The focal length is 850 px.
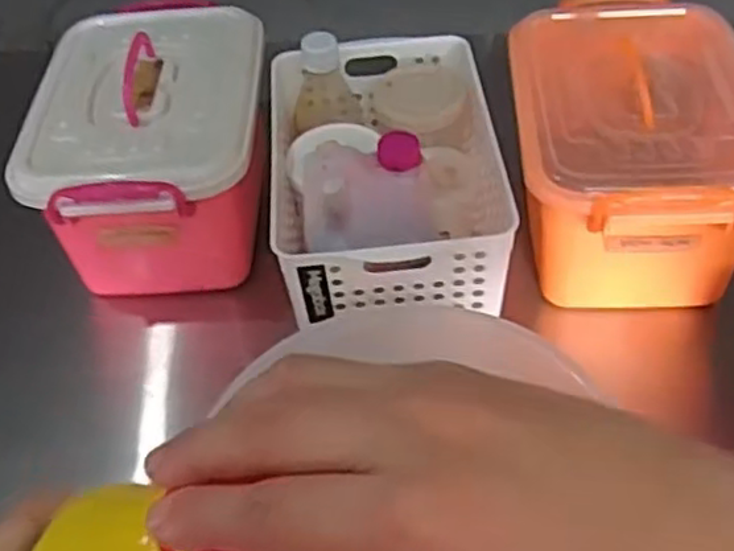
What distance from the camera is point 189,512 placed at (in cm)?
21.6

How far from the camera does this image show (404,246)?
23.88 inches

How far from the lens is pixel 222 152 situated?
2.171 feet

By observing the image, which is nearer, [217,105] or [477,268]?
[477,268]

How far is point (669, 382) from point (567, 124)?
257 mm

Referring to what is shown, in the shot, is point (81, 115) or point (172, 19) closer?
point (81, 115)

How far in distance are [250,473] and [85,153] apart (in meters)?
0.515

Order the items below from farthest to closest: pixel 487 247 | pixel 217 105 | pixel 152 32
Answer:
pixel 152 32 > pixel 217 105 > pixel 487 247

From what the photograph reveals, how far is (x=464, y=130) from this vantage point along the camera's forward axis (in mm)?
782

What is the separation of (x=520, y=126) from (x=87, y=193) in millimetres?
342

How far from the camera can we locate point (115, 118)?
69.8cm

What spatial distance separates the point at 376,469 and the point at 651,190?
0.471 meters

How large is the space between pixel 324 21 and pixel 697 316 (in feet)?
7.504

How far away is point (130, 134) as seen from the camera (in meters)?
0.682

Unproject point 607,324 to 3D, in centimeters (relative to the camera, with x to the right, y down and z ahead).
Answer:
(20.5, 4.1, 72.8)

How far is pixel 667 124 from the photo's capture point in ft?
2.110

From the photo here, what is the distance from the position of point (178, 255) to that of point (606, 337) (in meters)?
0.377

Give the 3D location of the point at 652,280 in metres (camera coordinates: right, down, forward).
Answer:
(0.229, 0.004, 0.684)

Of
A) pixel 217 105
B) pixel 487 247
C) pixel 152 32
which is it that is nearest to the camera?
pixel 487 247

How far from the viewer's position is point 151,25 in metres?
0.782

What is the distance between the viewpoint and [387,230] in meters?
0.619

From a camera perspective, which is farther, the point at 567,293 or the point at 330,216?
the point at 567,293

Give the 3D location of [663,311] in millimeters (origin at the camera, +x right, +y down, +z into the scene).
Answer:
(247, 29, 711)
